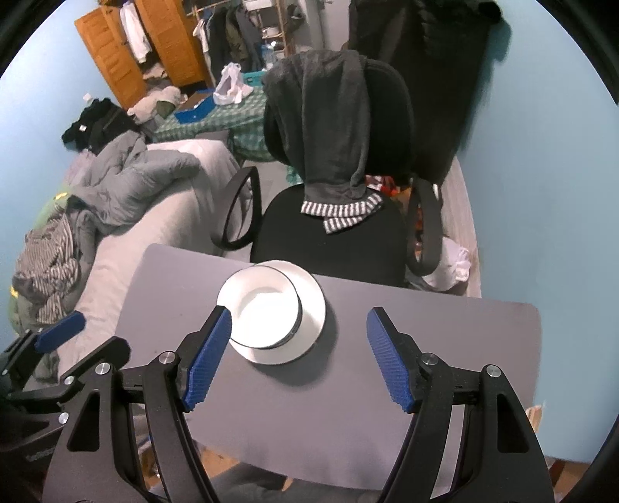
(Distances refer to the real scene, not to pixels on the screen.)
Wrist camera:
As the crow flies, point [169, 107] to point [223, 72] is 530 millimeters.
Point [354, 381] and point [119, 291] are 924 millimeters apart.
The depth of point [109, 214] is 838 millimeters.
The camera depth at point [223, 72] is 1295 millimeters.
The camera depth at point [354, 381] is 339 millimeters.
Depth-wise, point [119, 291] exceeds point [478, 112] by 182 millimeters.
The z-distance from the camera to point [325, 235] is 719 millimeters.
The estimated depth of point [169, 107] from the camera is 1434 millimeters.
